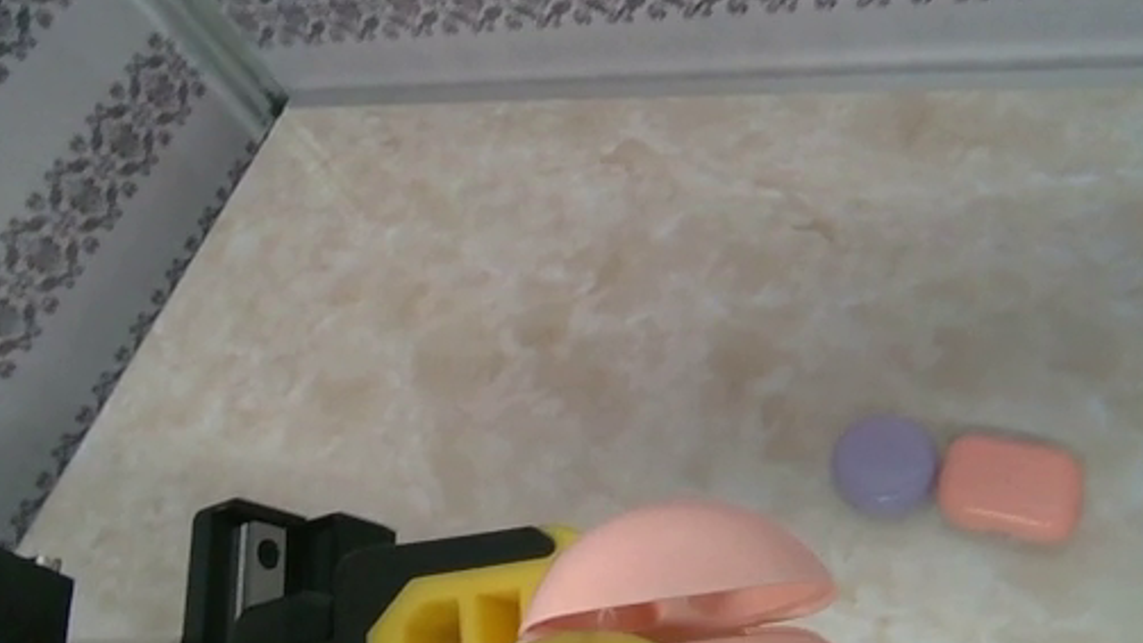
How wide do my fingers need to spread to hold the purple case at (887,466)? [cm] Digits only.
4.9
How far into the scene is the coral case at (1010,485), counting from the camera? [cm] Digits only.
40.2
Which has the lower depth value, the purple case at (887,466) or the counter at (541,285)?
purple case
